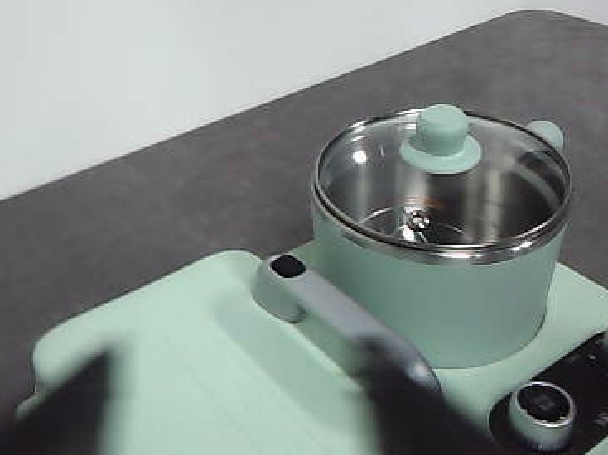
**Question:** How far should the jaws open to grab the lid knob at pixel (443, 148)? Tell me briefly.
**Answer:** Roughly 0.037 m.

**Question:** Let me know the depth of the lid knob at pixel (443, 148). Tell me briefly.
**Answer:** I'd say 0.451 m.

